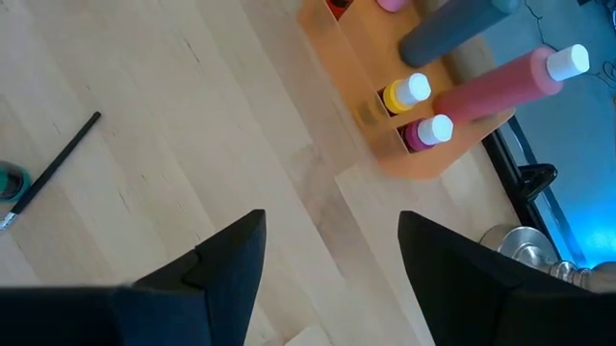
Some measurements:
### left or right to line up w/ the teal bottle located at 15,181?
left

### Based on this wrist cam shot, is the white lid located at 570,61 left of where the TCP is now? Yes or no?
no

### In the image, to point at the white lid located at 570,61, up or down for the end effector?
up

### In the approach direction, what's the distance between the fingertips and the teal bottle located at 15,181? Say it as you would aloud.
five inches

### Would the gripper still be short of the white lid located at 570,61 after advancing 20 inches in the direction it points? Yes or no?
no

